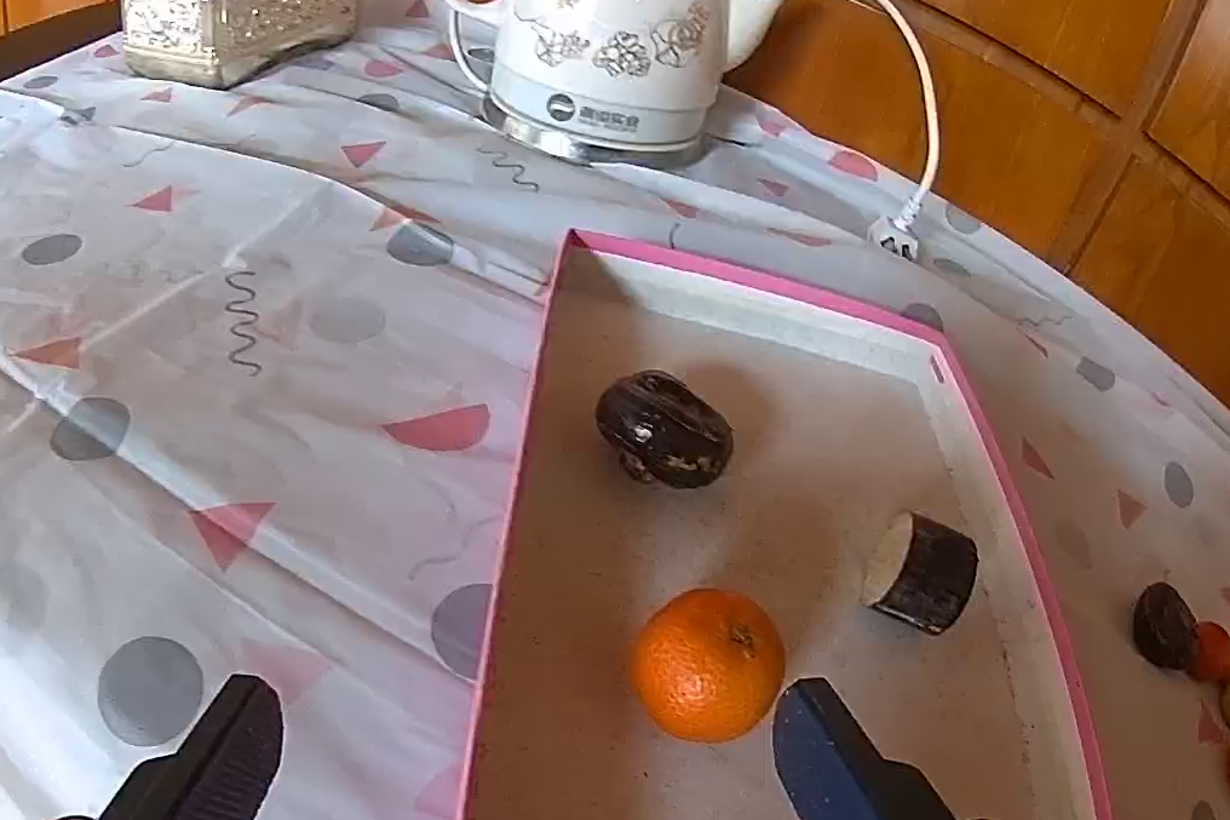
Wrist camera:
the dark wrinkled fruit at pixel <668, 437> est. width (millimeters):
45
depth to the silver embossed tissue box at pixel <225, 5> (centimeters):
40.5
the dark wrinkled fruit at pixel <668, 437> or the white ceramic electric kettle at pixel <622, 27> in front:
dark wrinkled fruit
